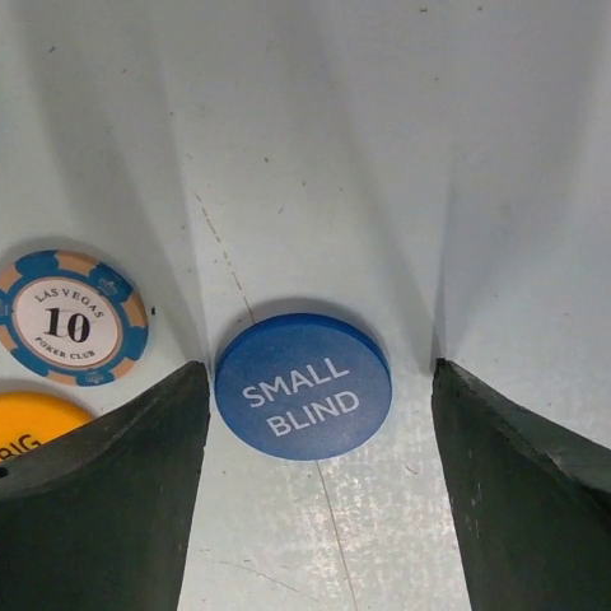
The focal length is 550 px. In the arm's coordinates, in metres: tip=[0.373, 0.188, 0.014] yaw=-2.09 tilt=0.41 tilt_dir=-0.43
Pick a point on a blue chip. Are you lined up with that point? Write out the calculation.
Blue chip: pixel (303, 381)
Where the gripper would land: (319, 370)
Offset right in the picture ≈ -0.004 m
Offset up in the picture ≈ -0.001 m
Picture right, in the arm's axes = (cos(yaw), sin(yaw)) = (cos(-2.09), sin(-2.09)) = (-0.496, -0.868)
Picture up, in the arm's axes = (-sin(yaw), cos(yaw)) = (0.868, -0.496)
Move = offset right × picture right + offset up × picture up = -0.004 × (-0.496, -0.868) + (-0.001) × (0.868, -0.496) = (0.001, 0.004) m
New position = tip + move = (0.373, 0.188) + (0.001, 0.004) = (0.374, 0.192) m
Length of the move = √(0.001² + 0.004²) = 0.004 m
Lined up (within 0.02 m)? 0.004 < 0.02, so yes
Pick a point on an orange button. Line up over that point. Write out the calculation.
Orange button: pixel (12, 423)
Where the gripper would land: (319, 370)
Offset right in the picture ≈ -0.089 m
Offset up in the picture ≈ -0.018 m
Picture right, in the arm's axes = (cos(yaw), sin(yaw)) = (cos(-2.09), sin(-2.09)) = (-0.496, -0.868)
Picture up, in the arm's axes = (-sin(yaw), cos(yaw)) = (0.868, -0.496)
Move = offset right × picture right + offset up × picture up = -0.089 × (-0.496, -0.868) + (-0.018) × (0.868, -0.496) = (0.029, 0.086) m
New position = tip + move = (0.373, 0.188) + (0.029, 0.086) = (0.402, 0.274) m
Length of the move = √(0.029² + 0.086²) = 0.091 m
Lined up to begin with (within 0.02 m)? 0.091 ≥ 0.02, so no
